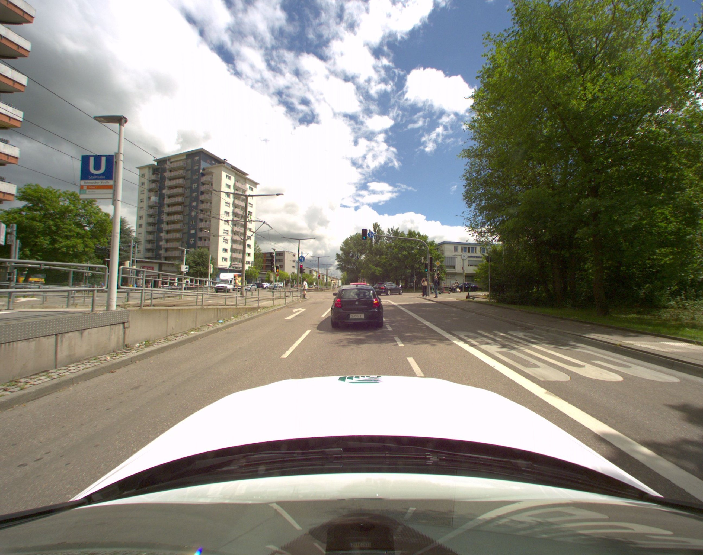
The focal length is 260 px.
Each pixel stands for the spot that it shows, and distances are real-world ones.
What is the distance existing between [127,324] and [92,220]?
33.1m

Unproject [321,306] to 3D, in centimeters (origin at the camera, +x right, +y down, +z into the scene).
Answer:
(-213, 185, 1609)

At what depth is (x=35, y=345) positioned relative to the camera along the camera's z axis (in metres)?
3.96

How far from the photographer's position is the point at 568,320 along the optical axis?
8.96 metres

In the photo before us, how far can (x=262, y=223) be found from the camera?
24428 mm

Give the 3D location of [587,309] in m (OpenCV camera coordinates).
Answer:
(11.25, 1.63, 12.78)

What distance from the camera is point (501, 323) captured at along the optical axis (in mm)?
9287

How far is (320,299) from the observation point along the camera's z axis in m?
22.9

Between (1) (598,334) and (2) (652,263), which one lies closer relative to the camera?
(1) (598,334)

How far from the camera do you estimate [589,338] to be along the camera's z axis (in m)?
6.30

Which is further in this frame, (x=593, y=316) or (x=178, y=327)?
(x=593, y=316)

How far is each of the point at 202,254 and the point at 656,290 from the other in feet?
214

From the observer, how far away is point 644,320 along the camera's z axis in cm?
881

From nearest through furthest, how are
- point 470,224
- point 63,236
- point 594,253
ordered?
point 594,253 < point 470,224 < point 63,236

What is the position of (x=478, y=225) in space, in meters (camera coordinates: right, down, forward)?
(8.30, -3.42, 17.88)

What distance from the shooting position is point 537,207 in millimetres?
9224

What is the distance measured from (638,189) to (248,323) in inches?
546

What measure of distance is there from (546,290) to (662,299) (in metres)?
4.69

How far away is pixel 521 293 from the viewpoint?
15.0 metres

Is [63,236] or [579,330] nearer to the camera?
[579,330]

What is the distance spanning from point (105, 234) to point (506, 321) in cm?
4029

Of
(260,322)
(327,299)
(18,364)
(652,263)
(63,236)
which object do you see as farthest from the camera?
(63,236)

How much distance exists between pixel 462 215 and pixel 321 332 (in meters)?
14.8
